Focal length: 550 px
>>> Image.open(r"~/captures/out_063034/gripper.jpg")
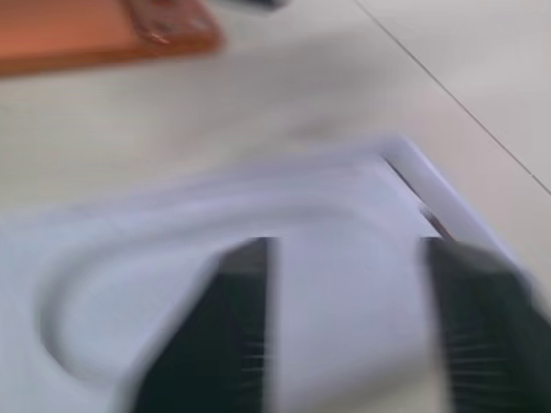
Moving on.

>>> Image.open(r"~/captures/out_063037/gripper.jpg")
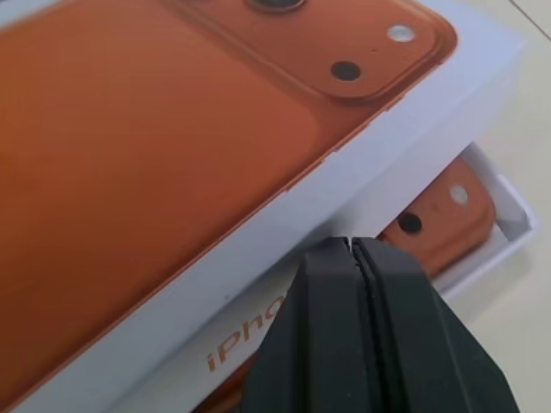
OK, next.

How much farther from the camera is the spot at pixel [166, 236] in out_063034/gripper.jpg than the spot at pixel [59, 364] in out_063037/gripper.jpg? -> 134 mm
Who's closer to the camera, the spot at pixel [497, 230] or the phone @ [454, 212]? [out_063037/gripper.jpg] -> The phone @ [454, 212]
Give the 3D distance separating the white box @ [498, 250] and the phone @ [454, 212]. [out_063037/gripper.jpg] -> 30 mm
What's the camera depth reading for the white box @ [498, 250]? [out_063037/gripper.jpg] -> 168 mm
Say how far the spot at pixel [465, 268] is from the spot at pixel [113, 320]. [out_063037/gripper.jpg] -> 110 mm
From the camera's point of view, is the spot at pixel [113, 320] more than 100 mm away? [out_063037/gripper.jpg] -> No
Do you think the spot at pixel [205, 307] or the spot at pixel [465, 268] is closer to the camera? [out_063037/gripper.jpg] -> The spot at pixel [205, 307]
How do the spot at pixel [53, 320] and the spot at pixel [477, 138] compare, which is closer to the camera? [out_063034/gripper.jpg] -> The spot at pixel [53, 320]
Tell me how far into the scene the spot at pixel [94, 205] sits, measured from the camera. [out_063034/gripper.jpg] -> 219 mm
